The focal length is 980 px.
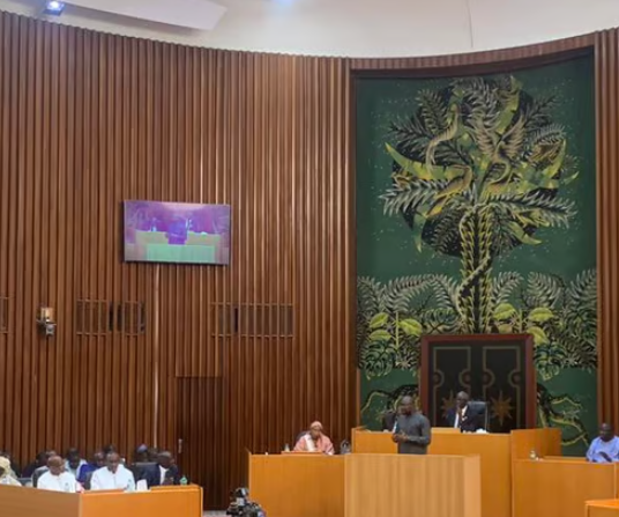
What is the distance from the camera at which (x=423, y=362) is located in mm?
15631

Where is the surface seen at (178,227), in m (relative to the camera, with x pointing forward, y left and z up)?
(15.44, 2.02, 0.46)

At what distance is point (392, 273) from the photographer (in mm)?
16233

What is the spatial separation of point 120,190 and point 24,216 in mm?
1500

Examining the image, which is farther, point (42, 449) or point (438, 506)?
point (42, 449)

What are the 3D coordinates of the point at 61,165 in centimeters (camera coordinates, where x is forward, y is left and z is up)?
(1514, 371, 135)

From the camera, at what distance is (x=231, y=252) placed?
15591 millimetres

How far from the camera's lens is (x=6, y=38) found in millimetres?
15018

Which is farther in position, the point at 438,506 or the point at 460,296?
the point at 460,296

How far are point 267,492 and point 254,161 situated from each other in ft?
19.5

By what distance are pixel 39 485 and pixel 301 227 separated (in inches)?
246

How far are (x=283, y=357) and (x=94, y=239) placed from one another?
340 centimetres

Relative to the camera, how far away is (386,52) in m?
16.5

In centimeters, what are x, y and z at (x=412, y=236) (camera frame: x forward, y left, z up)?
(1625, -170, 34)

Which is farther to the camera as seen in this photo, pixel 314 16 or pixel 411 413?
pixel 314 16

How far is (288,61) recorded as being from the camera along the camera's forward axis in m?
16.3

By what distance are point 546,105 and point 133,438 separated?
8350 mm

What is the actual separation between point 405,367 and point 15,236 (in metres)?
6.33

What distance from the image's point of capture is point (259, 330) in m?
15.5

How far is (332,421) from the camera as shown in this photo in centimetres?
1535

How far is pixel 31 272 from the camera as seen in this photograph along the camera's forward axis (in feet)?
48.2
